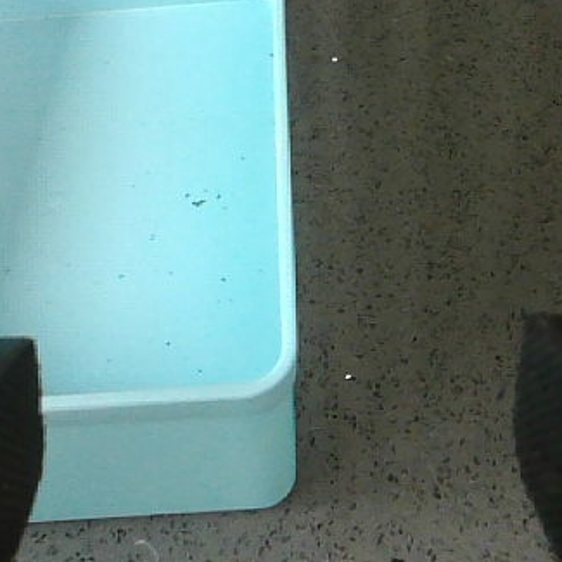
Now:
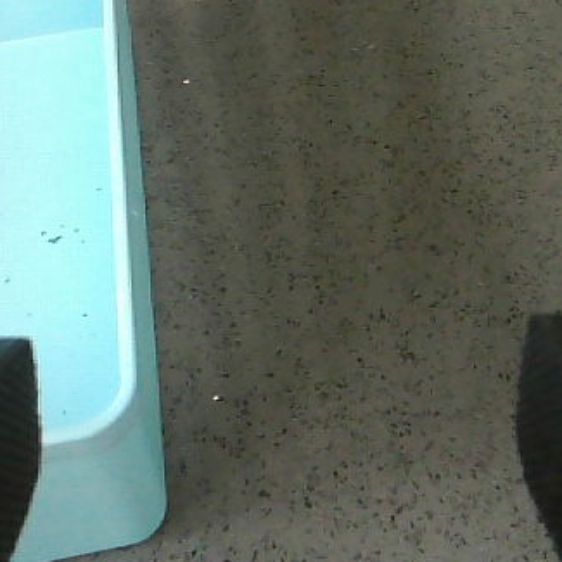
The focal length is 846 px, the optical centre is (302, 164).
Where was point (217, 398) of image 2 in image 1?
[349, 377]
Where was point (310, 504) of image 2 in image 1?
[439, 495]
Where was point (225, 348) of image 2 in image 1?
[360, 329]
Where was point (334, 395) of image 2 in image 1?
[470, 390]
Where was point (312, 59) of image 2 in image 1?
[463, 47]
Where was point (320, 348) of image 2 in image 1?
[457, 341]
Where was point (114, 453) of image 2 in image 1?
[267, 419]
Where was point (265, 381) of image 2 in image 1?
[399, 367]
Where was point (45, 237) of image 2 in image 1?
[189, 200]
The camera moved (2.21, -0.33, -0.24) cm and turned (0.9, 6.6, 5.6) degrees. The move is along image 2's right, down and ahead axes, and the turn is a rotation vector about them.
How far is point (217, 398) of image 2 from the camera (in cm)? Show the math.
Same point in image 1: (349, 377)
Lens distortion: small
With the camera's turn undone = (349, 377) rotated by (-0.9, -6.6, -5.6) degrees = (273, 390)
Shift in x = 273 − 217 = 56 px
Pixels from centre = 273 − 302 = -29 px
Depth = (focal length × move right − pixels from centre × move ahead) ÷ shift = (846 × 2.21 − (-29) × (-0.24)) ÷ 56 = (1869.66 − 6.96) ÷ 56 = 1862.7 ÷ 56 = 33.3 cm
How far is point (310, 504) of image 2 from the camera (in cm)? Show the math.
Same point in image 1: (439, 495)
Lens distortion: small
With the camera's turn undone = (439, 495) rotated by (-0.9, -6.6, -5.6) degrees = (373, 495)
Shift in x = 373 − 310 = 63 px
Pixels from centre = 373 − 302 = 71 px
Depth = (focal length × move right − pixels from centre × move ahead) ÷ shift = (846 × 2.21 − 71 × (-0.24)) ÷ 63 = (1869.66 − (-17.04)) ÷ 63 = 1886.7 ÷ 63 = 29.9 cm
